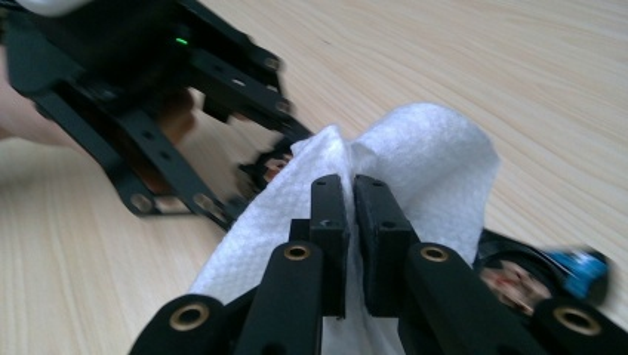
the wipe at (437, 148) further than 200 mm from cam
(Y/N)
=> N.
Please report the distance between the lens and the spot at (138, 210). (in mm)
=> Approx. 124 mm.
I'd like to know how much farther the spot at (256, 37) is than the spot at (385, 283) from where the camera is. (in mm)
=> Approx. 259 mm.
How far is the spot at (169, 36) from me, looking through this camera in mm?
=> Approx. 140 mm.
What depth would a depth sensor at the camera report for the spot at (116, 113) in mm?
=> Approx. 126 mm.
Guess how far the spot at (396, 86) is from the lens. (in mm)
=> Approx. 258 mm.
